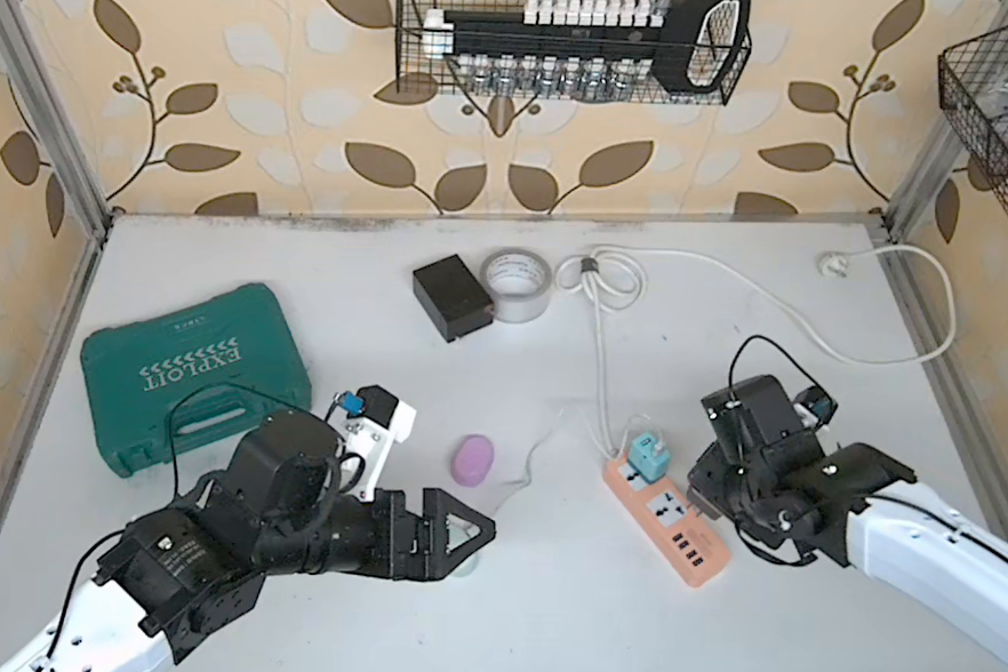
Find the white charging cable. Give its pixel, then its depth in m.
(570, 429), 0.998 m
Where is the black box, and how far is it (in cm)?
(460, 304), 107.9 cm
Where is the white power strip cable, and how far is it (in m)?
(831, 265), 1.145 m
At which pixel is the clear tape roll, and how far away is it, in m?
(519, 281), 1.148 m
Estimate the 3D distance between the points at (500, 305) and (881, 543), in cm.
61.1
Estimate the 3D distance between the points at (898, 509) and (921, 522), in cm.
1.5
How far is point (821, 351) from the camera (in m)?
1.06
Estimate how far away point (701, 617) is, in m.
0.88
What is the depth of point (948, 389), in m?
1.06
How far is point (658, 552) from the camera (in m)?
0.91
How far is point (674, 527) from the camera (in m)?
0.90
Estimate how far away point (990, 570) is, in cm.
50.7
